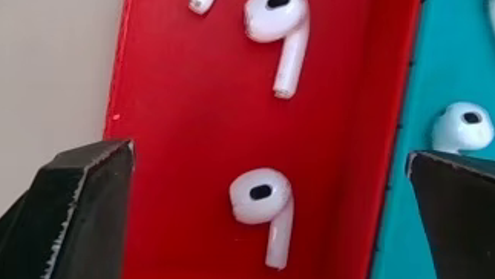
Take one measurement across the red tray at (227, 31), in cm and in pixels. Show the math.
Actual size ≈ 8.1 cm
Edge pixels: (123, 16), (408, 58)
Apparent size = √((408 - 123)² + (58 - 16)²) = 288 px
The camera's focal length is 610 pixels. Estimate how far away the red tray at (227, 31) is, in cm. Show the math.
Distance from the camera = focal length · actual size / apparent size = 610 · 8.1 / 288 = 17.2 cm
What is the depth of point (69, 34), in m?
0.18
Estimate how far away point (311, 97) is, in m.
0.19
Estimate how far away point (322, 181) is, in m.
0.19
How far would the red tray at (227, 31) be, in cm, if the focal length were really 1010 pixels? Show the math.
Distance from the camera = focal length · actual size / apparent size = 1010 · 8.1 / 288 = 28.4 cm
